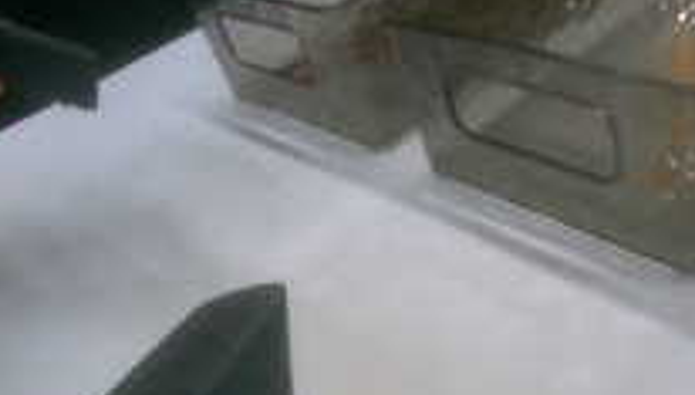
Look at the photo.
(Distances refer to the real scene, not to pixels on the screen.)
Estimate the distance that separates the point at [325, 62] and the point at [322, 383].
roughly 16.6 cm
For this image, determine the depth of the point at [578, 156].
roughly 32.2 cm
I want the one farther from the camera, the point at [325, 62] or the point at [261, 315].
the point at [325, 62]
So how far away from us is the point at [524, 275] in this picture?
roughly 27.4 cm
